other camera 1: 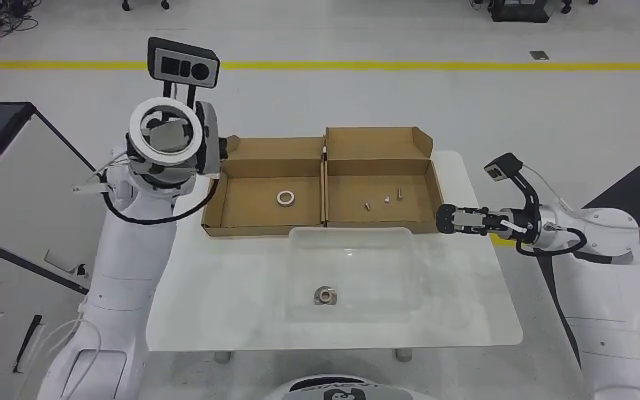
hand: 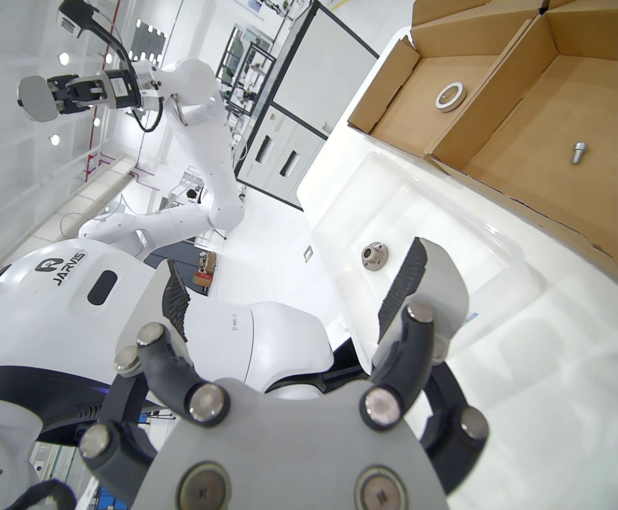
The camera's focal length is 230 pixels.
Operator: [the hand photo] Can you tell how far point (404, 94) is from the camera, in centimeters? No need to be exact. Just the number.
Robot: 52
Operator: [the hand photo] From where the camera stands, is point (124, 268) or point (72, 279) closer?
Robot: point (72, 279)
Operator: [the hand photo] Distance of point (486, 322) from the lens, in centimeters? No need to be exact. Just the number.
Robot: 25
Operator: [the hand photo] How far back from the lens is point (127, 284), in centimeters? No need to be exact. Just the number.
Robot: 38
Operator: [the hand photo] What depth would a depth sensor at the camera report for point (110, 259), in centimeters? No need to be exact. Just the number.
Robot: 39
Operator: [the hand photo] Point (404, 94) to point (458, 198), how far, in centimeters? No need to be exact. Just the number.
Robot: 34
